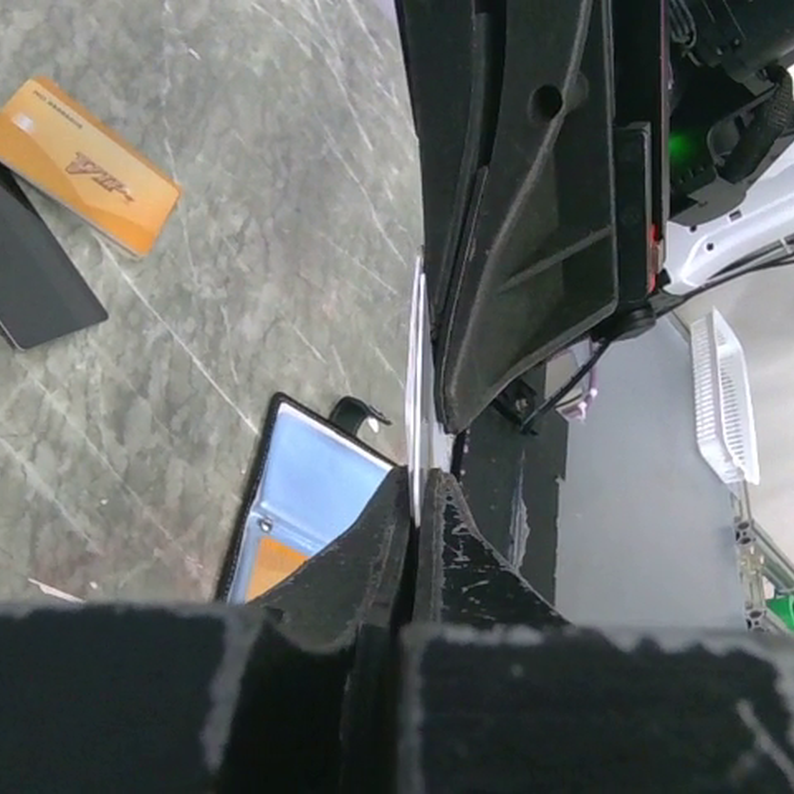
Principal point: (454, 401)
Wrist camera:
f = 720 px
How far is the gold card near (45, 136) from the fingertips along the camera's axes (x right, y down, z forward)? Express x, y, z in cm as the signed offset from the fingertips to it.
[-19.4, -14.7, 19.6]
